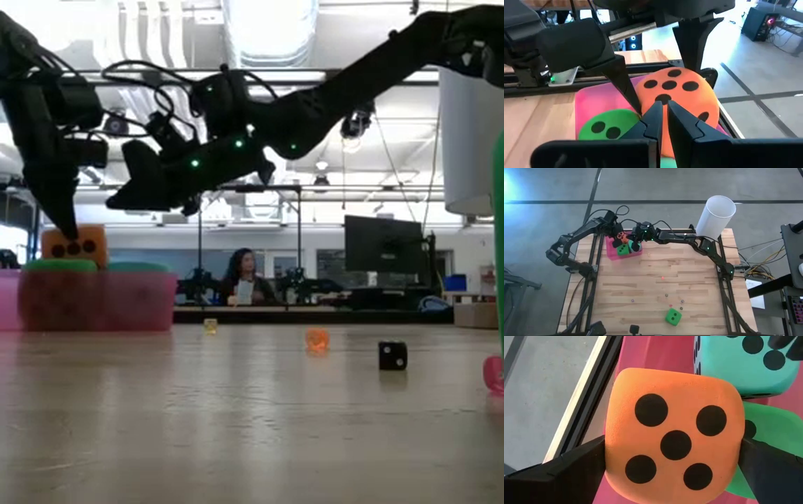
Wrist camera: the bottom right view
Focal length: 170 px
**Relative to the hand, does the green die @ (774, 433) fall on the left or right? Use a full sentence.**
In this image, the green die @ (774, 433) sits on the gripper's right.

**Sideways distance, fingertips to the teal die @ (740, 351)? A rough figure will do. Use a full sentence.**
Relative to the jaws, the side-to-side position of the teal die @ (740, 351) is 5cm right.

